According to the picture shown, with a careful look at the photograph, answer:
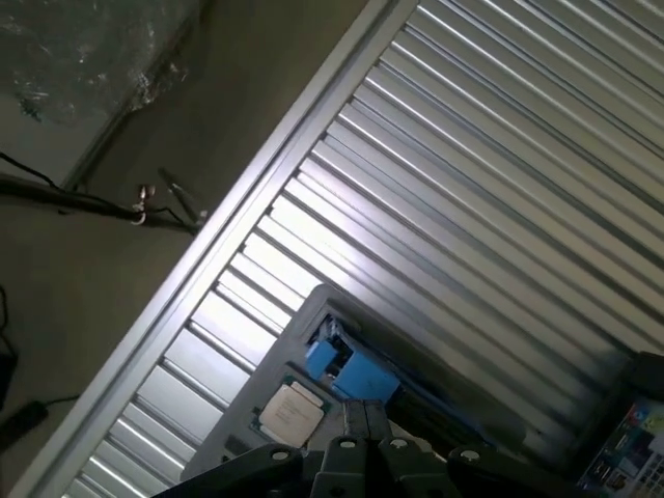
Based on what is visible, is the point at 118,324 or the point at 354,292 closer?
the point at 354,292

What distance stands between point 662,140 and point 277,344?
0.374 m

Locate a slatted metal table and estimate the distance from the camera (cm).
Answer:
[467,157], 35.3 cm

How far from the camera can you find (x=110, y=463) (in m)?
0.344

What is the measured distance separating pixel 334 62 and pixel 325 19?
101.1 cm

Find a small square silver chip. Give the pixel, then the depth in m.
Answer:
(291,410), 0.322 m

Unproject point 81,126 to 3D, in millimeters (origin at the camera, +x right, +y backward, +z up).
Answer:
(-670, -1084, 343)

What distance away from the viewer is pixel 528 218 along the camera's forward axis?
34.8 centimetres

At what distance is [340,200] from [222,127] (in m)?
0.960

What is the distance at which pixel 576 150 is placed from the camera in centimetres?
35.0

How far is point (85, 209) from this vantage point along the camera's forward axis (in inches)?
15.84

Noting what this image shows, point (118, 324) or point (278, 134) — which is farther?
point (118, 324)

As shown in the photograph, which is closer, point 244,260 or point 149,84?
point 244,260

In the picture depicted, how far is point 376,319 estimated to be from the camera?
1.133 feet

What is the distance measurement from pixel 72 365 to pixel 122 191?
0.526 metres

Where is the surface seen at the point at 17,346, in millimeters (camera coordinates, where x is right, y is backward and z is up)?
(-916, -1176, -269)

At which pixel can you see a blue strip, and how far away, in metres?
(358, 376), 0.186 metres

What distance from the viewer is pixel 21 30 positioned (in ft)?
3.120

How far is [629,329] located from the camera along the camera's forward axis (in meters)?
0.344

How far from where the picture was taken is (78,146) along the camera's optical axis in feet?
3.562
